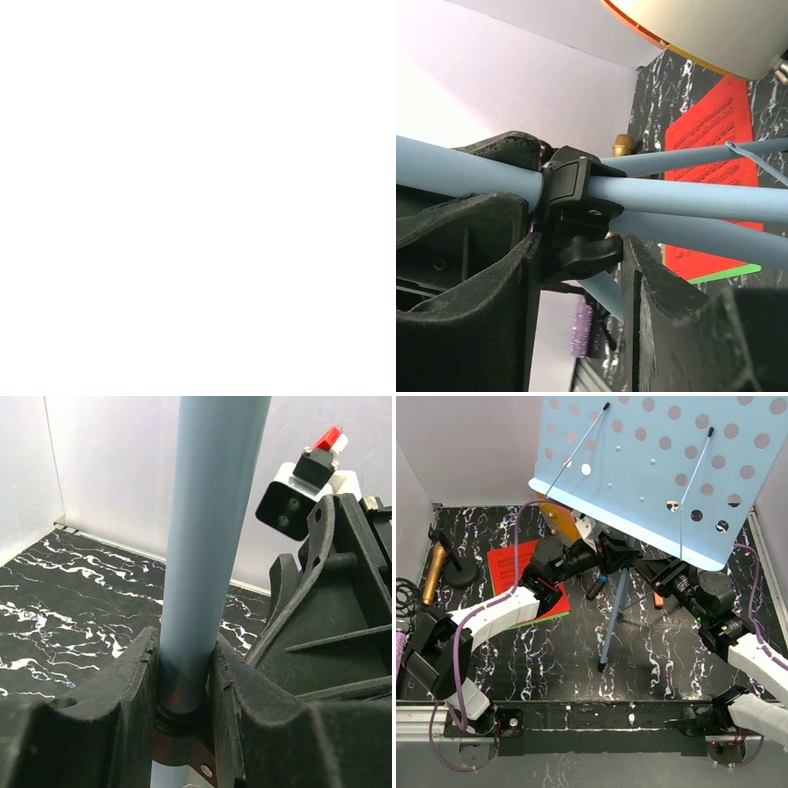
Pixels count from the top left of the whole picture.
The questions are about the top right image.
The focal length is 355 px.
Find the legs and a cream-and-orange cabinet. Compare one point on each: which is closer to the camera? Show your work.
Legs: pixel (777, 249), depth ≈ 18.6 cm
Cream-and-orange cabinet: pixel (711, 33), depth ≈ 32.6 cm
Compare the depths: 18.6 < 32.6
Closer: legs
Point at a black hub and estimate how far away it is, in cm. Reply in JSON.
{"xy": [572, 196], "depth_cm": 13.0}
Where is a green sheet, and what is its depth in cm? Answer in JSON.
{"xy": [722, 273], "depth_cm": 44.9}
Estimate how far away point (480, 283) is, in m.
0.091
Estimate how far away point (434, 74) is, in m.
0.769
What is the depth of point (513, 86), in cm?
82.7
